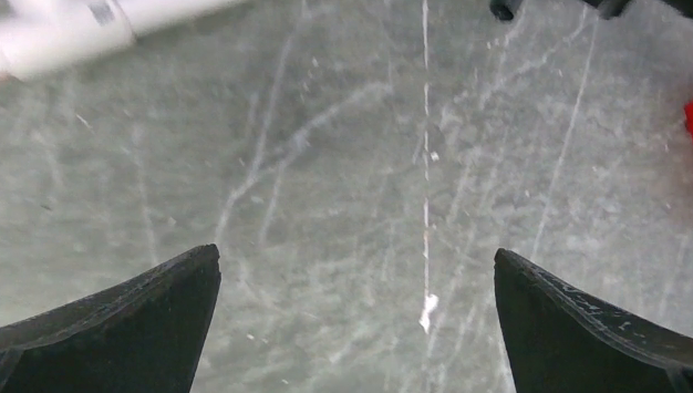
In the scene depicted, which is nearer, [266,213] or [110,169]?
[110,169]

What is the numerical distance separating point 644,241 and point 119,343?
0.577 m

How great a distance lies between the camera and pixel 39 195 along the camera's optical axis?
0.299 metres

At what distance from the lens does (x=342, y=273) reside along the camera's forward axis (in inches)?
14.82

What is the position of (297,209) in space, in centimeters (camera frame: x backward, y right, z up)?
(-36.2, -3.6, -1.0)

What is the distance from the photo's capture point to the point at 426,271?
16.01 inches

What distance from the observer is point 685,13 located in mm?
323

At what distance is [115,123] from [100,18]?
6.5cm

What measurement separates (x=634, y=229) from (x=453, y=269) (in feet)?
0.826

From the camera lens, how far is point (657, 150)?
1.750 feet

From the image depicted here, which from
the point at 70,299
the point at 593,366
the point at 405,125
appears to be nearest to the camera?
the point at 593,366

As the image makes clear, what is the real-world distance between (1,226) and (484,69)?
38.5 centimetres

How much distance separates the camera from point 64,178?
30.4 cm

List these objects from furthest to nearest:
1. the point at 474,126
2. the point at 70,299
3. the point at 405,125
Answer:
the point at 474,126 → the point at 405,125 → the point at 70,299

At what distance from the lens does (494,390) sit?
0.436 m

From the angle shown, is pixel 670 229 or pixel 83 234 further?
pixel 670 229

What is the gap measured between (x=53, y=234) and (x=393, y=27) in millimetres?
290

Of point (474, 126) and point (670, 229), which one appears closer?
point (474, 126)

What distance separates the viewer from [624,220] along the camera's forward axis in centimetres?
51.0

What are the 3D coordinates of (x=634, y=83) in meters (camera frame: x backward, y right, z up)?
(-0.519, 0.326, 0.127)

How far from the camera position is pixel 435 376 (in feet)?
1.346

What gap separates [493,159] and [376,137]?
0.122 m

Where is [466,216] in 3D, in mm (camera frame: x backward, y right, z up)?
(-424, 108, -18)
